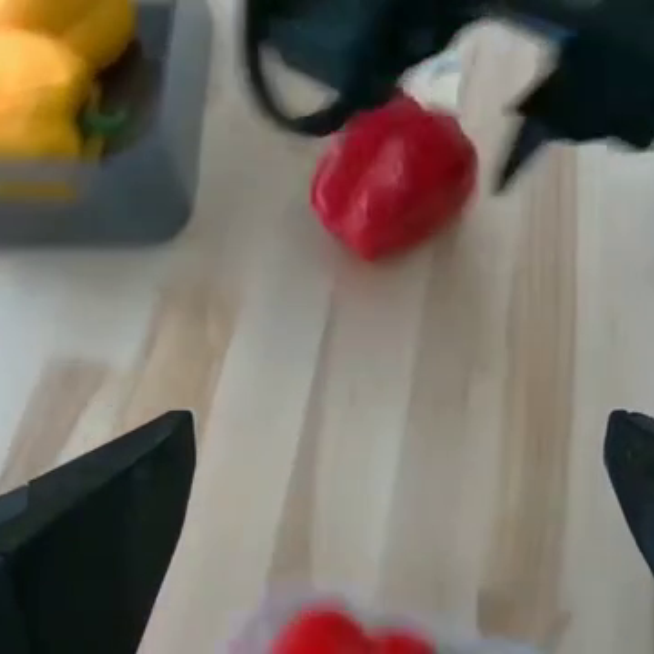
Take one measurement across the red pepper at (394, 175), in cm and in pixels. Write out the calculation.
Actual size ≈ 7.7 cm
Edge pixels: (323, 223), (460, 131)
Apparent size = sqrt((460 - 323)^2 + (223 - 131)^2) = 165 px
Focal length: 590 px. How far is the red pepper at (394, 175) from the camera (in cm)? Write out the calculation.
Depth = focal length * actual size / apparent size = 590 * 7.7 / 165 = 27.5 cm
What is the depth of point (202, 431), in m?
0.277
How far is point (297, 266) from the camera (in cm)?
30.8
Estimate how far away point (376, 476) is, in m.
0.270
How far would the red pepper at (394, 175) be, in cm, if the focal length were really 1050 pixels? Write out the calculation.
Depth = focal length * actual size / apparent size = 1050 * 7.7 / 165 = 49.0 cm
